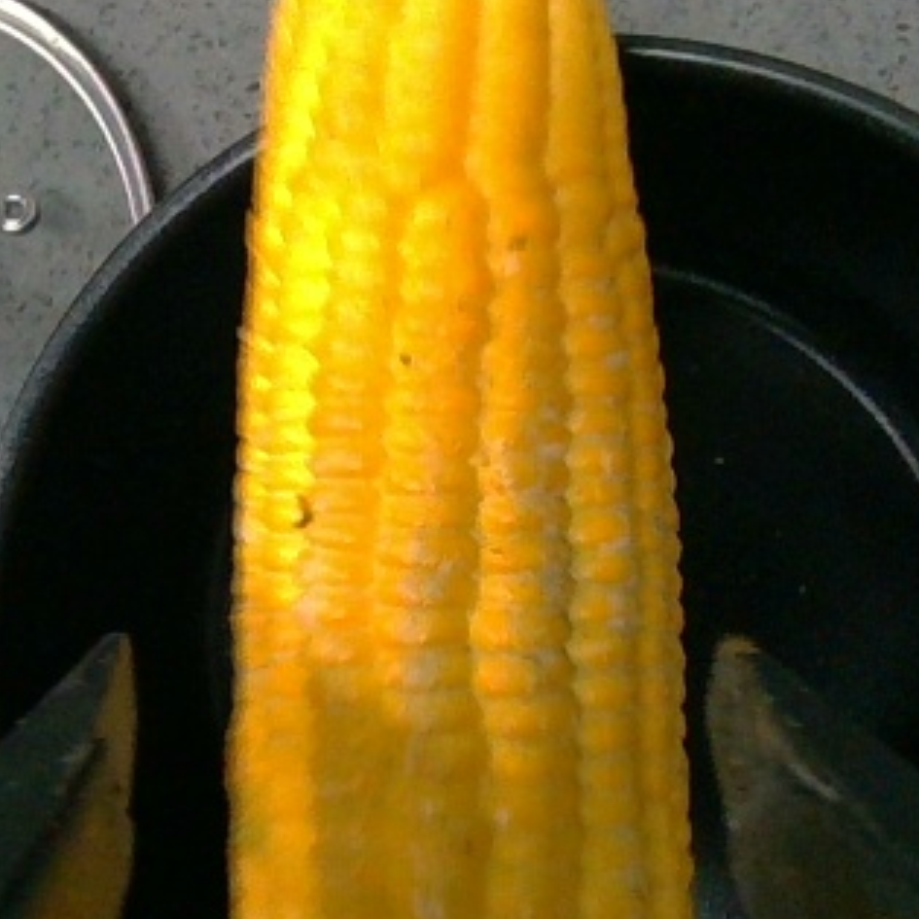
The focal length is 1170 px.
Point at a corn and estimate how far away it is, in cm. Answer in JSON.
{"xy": [462, 841], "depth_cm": 10.7}
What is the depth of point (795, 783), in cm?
8.4
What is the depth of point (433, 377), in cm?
11.9
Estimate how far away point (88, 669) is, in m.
0.093
